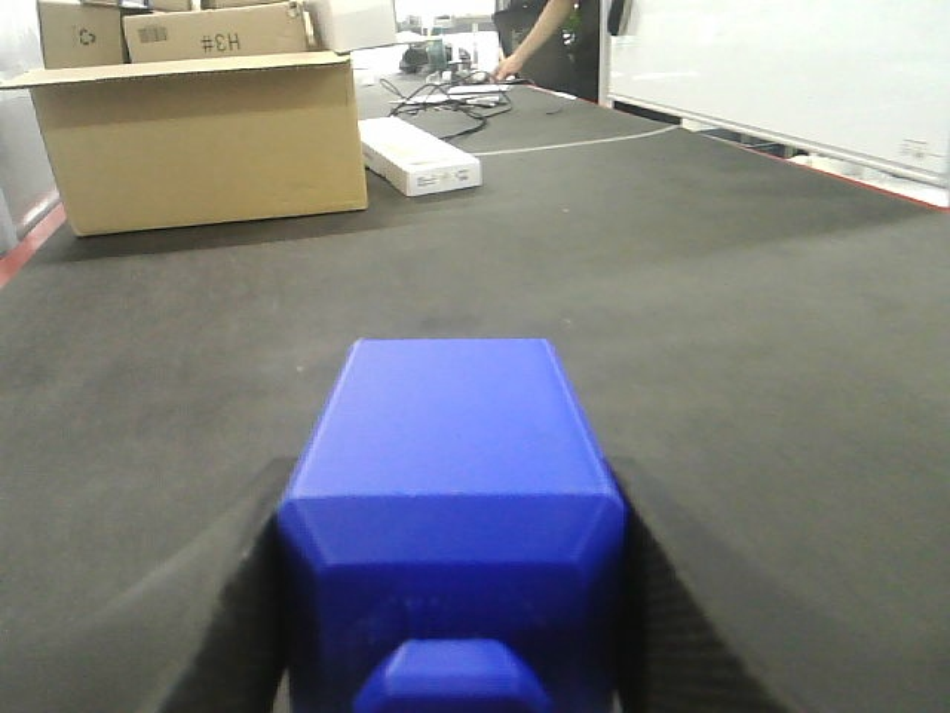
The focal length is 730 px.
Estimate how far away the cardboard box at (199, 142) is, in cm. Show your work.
Physical size ~ 43.7 cm
Endpoints: (48, 153), (356, 131)
Size in pixels = sqrt((356 - 48)**2 + (153 - 131)**2) = 309 px
Depth = focal length * physical size / size in pixels = 730 * 43.7 / 309 = 103.2 cm
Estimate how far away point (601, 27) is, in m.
1.967
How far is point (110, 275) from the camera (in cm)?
96.4
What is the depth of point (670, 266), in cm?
88.1
